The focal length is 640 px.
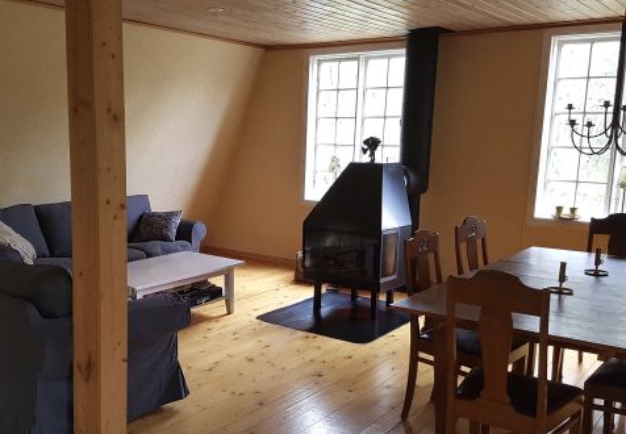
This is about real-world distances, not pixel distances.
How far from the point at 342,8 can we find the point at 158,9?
147 centimetres

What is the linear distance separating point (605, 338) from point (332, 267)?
315 cm

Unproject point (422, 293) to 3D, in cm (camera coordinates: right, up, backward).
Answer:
(53, -38, -313)

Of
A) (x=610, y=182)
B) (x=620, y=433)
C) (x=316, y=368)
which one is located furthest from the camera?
(x=610, y=182)

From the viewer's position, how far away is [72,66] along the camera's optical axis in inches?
98.8

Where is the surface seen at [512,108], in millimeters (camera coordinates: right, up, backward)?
(1787, 973, -5870)

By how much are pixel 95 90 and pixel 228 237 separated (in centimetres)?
547

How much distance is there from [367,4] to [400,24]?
932 mm

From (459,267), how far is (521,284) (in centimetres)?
141

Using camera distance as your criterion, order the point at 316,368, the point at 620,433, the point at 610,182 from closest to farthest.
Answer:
1. the point at 620,433
2. the point at 316,368
3. the point at 610,182

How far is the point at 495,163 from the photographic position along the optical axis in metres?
6.01

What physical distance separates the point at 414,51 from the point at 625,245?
2.53m

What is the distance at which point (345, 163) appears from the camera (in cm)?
703

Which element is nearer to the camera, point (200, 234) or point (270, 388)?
point (270, 388)

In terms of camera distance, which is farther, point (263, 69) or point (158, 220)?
point (263, 69)

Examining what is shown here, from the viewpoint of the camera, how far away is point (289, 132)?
7269 mm

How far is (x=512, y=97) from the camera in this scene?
586 centimetres

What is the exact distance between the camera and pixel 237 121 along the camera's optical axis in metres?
7.37

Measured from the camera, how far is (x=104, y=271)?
101 inches

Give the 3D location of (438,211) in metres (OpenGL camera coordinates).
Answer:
(1.23, 0.06, -6.36)

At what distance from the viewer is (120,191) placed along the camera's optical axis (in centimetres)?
261

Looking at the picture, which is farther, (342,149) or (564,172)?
(342,149)

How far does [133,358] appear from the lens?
310 cm
